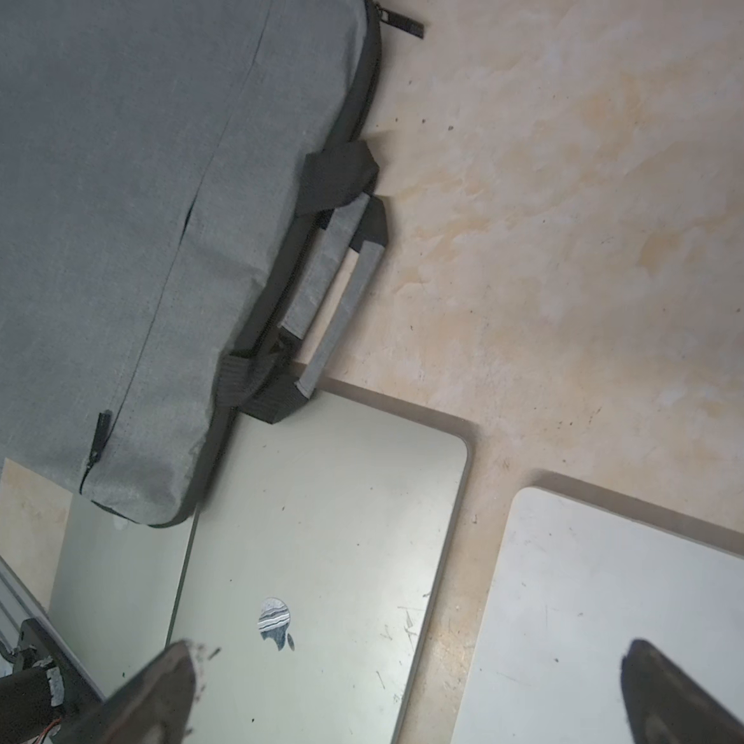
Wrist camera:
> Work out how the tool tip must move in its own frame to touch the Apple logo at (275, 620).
9.4 cm to the left, 17.1 cm down and 13.7 cm forward.
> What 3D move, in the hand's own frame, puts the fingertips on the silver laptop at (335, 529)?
5.0 cm to the left, 10.6 cm down and 14.9 cm forward.
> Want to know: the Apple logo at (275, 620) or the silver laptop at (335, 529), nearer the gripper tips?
The silver laptop.
